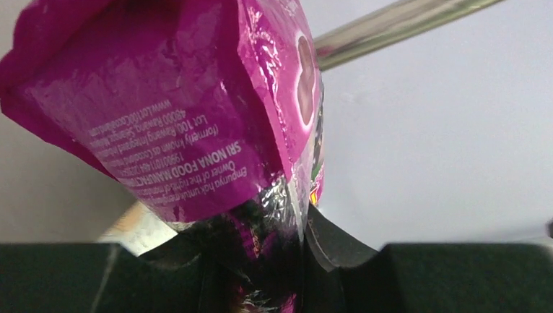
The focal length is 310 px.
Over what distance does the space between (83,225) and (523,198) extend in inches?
30.66

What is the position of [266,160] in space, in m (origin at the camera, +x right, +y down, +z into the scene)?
(-0.002, 0.001, 0.071)

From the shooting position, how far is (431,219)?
701 millimetres

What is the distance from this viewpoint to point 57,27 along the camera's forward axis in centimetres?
6.0

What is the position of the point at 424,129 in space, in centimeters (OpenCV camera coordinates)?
(29.1, -5.4, 61.2)

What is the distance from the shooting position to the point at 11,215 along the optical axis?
156mm

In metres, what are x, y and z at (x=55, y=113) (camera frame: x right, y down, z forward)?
(-0.048, -0.009, 0.066)

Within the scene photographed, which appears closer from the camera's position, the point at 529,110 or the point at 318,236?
the point at 318,236

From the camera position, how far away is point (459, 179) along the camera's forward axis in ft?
2.124

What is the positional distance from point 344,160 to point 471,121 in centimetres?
25.1

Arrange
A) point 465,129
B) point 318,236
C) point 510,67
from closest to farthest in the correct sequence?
point 318,236
point 510,67
point 465,129

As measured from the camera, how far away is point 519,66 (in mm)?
534

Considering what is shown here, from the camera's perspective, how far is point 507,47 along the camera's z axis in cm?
52.4

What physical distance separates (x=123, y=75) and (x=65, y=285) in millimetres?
42

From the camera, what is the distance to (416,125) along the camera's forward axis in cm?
61.2

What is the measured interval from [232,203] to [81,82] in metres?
0.041

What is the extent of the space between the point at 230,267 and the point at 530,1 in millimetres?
640

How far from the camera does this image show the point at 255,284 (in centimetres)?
8.8

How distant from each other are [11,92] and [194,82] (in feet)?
0.138

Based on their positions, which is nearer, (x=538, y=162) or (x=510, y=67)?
(x=510, y=67)

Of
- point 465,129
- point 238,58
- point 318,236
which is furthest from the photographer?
point 465,129

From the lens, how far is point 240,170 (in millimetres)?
70

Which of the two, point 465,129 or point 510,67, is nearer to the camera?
point 510,67
